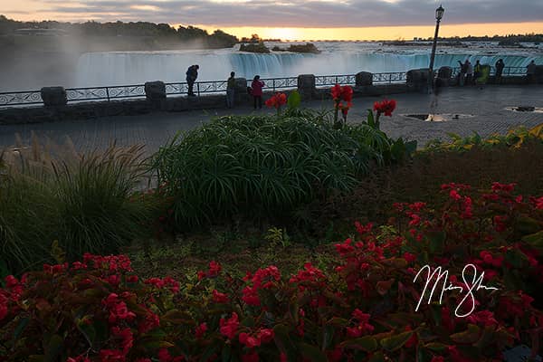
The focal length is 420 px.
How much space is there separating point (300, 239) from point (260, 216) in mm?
596

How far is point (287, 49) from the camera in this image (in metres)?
79.6

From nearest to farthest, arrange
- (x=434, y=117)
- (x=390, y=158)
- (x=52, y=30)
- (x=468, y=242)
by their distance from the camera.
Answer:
(x=468, y=242)
(x=390, y=158)
(x=434, y=117)
(x=52, y=30)

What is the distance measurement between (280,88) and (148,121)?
8.08 m

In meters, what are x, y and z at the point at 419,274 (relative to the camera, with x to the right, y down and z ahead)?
(0.71, 0.45, 2.00)

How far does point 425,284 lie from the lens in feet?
6.21

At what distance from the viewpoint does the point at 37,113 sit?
43.4 feet

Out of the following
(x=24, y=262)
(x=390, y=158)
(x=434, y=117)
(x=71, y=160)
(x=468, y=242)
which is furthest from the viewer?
(x=434, y=117)

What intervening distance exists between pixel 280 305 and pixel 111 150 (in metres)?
3.15

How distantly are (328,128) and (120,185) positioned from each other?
294 cm

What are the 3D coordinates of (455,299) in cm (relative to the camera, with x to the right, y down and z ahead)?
(83, 53, 190)

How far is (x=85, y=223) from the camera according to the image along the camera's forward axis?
4.05m

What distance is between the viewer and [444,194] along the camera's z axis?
488 centimetres

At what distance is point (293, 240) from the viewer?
178 inches

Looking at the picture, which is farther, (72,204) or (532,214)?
(72,204)

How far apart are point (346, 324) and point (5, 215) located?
11.0ft

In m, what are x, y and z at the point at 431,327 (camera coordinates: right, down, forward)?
(0.68, 0.63, 1.80)

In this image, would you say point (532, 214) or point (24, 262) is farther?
point (24, 262)

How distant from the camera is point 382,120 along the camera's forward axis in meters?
13.4

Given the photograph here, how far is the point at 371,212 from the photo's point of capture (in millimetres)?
4766

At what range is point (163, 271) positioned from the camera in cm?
376

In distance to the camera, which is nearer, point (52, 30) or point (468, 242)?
point (468, 242)

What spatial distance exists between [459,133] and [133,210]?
10.1 metres
